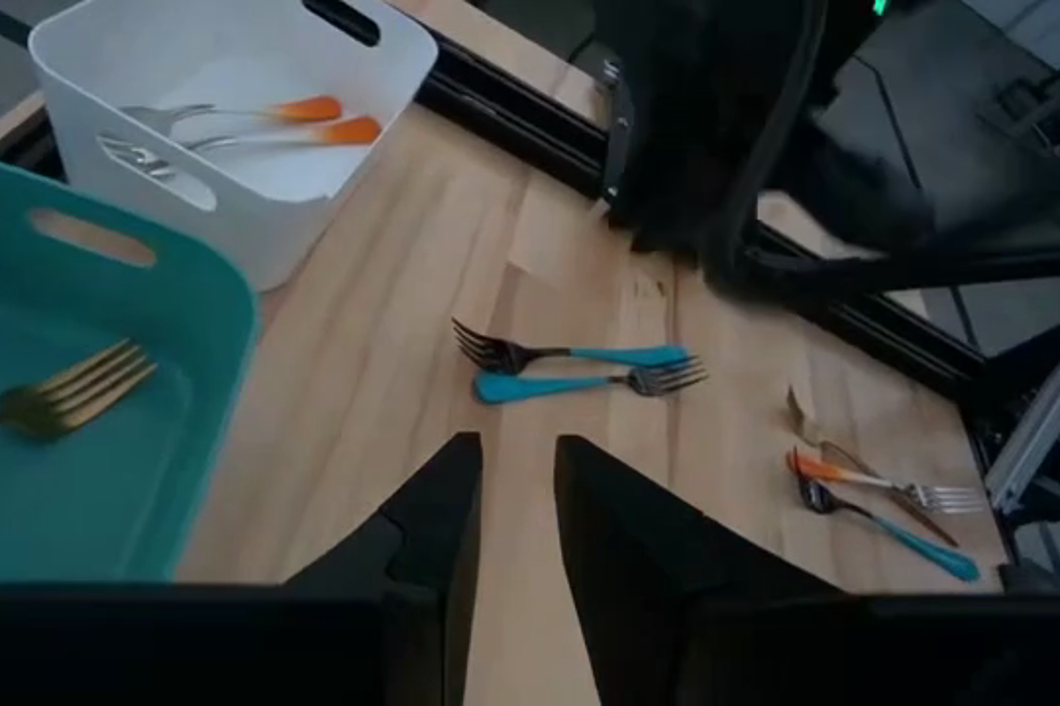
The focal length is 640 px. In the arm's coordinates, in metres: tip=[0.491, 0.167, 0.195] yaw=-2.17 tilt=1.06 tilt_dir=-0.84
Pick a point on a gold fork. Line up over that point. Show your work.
Gold fork: at (50, 408)
Spot straight below the gripper: (307, 688)
Gap right in the image ≈ -0.123 m
Gap up in the image ≈ 0.090 m
Image right, in the arm's axes = (cos(yaw), sin(yaw)) = (cos(-2.17), sin(-2.17)) = (-0.564, -0.826)
Image up, in the arm's axes = (-sin(yaw), cos(yaw)) = (0.826, -0.564)
Move = gap right × image right + gap up × image up = -0.123 × (-0.564, -0.826) + 0.090 × (0.826, -0.564) = (0.144, 0.051) m
Goal = tip + move = (0.491, 0.167) + (0.144, 0.051) = (0.635, 0.218) m
Length of the move = √(0.144² + 0.051²) = 0.153 m
Lined up already (within 0.02 m)? 0.153 ≥ 0.02, so no
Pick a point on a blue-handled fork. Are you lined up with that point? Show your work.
Blue-handled fork: at (499, 355)
Spot straight below the gripper: (307, 688)
Gap right in the image ≈ 0.086 m
Gap up in the image ≈ 0.188 m
Image right, in the arm's axes = (cos(yaw), sin(yaw)) = (cos(-2.17), sin(-2.17)) = (-0.564, -0.826)
Image up, in the arm's axes = (-sin(yaw), cos(yaw)) = (0.826, -0.564)
Move = gap right × image right + gap up × image up = 0.086 × (-0.564, -0.826) + 0.188 × (0.826, -0.564) = (0.107, -0.177) m
Goal = tip + move = (0.491, 0.167) + (0.107, -0.177) = (0.598, -0.010) m
Length of the move = √(0.107² + (-0.177)²) = 0.207 m
Lined up (within 0.02 m)? 0.207 ≥ 0.02, so no
